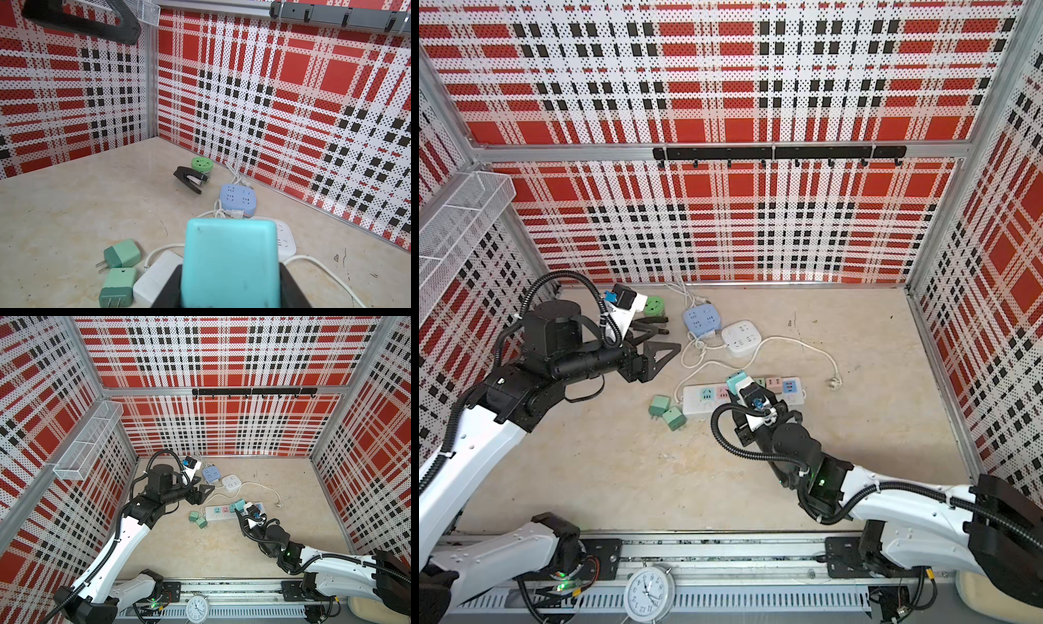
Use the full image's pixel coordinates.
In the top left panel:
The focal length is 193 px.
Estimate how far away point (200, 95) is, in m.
0.72
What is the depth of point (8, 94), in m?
0.47
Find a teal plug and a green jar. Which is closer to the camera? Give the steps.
Teal plug: at (230, 265), depth ≈ 7.8 cm
Green jar: at (200, 164), depth ≈ 58.2 cm
Comparison: 7.8 < 58.2
Closer to the camera: teal plug
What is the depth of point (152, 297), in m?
0.27
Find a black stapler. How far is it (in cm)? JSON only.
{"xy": [188, 178], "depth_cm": 55.4}
